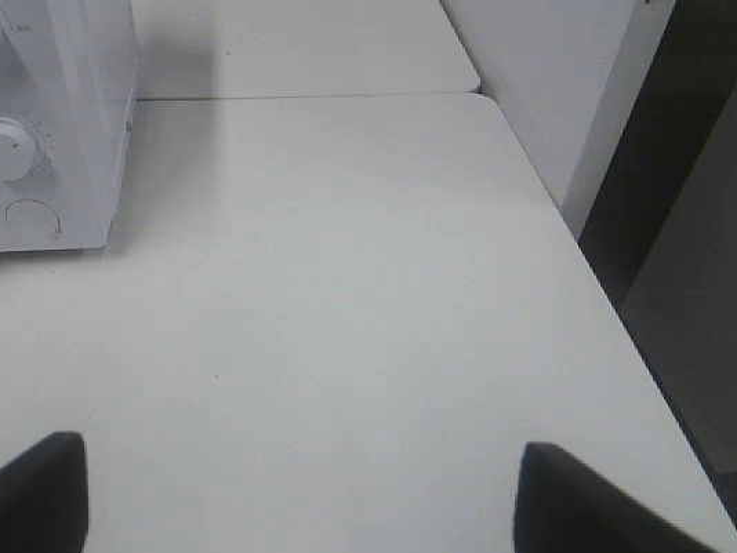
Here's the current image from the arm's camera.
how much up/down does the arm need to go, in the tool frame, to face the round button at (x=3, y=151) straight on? Up: 0.008 meters
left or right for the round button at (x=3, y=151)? Left
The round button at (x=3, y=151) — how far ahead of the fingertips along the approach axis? ~0.339 meters
